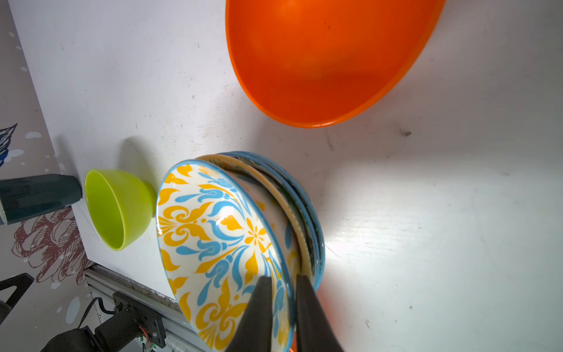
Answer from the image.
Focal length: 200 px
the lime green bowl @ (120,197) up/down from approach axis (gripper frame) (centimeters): down: 4.8
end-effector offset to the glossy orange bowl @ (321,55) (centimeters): right: 2.7, up: 9.6 and forward: 10.0
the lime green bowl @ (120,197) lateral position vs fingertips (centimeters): left: 20.6
